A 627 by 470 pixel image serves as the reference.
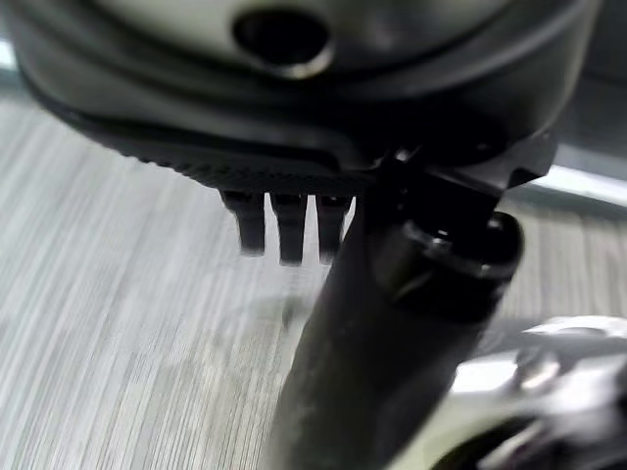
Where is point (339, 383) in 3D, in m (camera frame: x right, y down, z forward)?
(0.002, 0.029, 0.063)

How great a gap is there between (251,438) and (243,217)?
18.37 inches

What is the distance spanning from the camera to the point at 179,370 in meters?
0.48

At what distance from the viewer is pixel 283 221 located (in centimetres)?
11.9

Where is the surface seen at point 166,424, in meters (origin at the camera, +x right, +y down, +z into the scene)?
(-0.249, 0.272, 0.459)

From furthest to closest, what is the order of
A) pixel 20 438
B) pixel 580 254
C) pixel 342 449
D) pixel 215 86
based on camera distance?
pixel 580 254
pixel 20 438
pixel 342 449
pixel 215 86

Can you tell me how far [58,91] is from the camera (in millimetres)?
43

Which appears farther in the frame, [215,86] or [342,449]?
[342,449]

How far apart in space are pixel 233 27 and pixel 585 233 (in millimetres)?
835

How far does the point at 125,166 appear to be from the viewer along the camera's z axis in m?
0.56

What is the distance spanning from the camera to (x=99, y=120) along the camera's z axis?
0.152 feet

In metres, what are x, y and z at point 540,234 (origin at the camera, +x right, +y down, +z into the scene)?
(0.447, -0.027, 0.632)

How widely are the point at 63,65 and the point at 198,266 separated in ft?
1.72

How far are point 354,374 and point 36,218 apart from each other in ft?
2.25

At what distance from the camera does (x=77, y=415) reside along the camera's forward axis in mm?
447

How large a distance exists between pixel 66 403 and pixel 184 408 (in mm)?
175

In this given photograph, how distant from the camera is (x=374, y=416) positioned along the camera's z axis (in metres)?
0.06

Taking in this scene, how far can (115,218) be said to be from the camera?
529mm

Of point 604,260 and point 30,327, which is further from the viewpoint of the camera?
point 604,260

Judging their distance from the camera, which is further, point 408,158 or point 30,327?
point 30,327

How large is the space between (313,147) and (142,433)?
57.3 cm

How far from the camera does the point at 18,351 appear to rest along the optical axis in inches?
18.09

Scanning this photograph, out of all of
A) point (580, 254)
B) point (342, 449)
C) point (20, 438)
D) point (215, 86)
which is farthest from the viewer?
point (580, 254)
